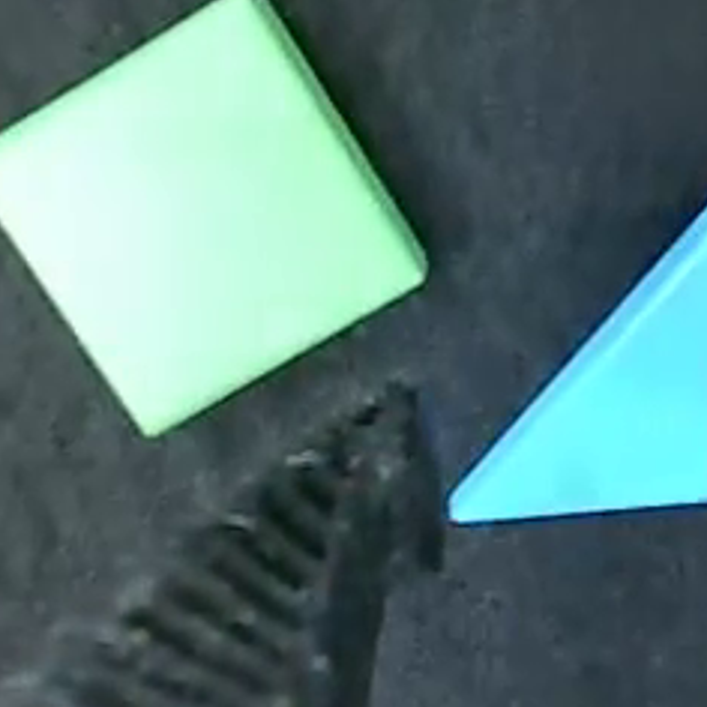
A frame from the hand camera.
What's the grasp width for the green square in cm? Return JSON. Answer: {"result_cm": 3.5}
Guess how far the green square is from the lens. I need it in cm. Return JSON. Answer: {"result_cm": 13.9}
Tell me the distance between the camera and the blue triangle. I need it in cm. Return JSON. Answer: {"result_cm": 14.5}
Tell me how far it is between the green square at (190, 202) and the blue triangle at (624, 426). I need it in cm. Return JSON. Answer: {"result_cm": 5.1}
